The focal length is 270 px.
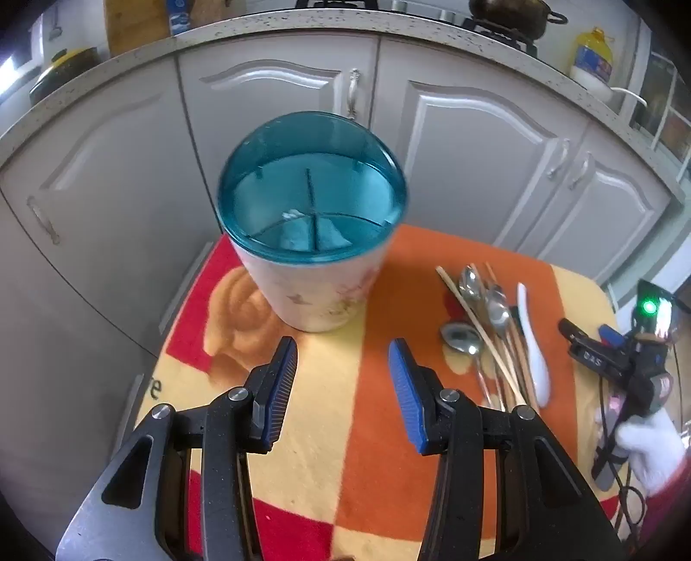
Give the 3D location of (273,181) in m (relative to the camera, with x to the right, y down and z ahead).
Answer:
(-0.051, -0.076, 0.186)

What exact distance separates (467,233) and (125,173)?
2.656 ft

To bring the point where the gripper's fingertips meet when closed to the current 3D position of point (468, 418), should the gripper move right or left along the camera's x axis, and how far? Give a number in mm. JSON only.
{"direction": "right", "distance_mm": 38}

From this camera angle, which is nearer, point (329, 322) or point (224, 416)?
point (224, 416)

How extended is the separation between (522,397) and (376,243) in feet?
0.65

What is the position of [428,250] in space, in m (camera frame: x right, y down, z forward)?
(0.097, -0.036, 0.286)

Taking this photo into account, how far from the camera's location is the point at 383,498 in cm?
15.1

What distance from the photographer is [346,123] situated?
0.560ft

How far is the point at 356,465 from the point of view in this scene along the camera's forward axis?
0.548 feet

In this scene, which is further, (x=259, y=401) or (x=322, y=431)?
(x=322, y=431)

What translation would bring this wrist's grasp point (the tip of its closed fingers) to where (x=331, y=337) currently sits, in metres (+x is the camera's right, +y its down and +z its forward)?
(-0.009, 0.013, 0.098)

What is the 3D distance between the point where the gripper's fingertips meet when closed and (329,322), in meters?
0.07

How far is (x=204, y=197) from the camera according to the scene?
680mm

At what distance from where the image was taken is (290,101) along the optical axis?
44.3cm

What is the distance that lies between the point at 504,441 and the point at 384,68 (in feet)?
1.71

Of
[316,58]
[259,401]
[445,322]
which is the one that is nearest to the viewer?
[259,401]

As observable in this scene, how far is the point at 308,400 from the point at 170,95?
667 millimetres

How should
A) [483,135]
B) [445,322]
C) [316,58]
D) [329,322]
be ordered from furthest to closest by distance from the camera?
[483,135], [316,58], [445,322], [329,322]

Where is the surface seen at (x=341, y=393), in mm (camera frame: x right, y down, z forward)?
(0, 89, 201)

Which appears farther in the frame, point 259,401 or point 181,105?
point 181,105

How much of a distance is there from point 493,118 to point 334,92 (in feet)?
1.01

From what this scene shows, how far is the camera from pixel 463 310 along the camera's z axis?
243 mm

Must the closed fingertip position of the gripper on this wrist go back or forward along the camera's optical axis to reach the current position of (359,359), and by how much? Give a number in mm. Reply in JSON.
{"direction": "forward", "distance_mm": 87}

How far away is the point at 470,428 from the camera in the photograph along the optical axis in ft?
0.20

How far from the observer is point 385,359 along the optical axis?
217 mm

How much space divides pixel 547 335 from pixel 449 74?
0.44m

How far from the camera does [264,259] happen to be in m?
0.13
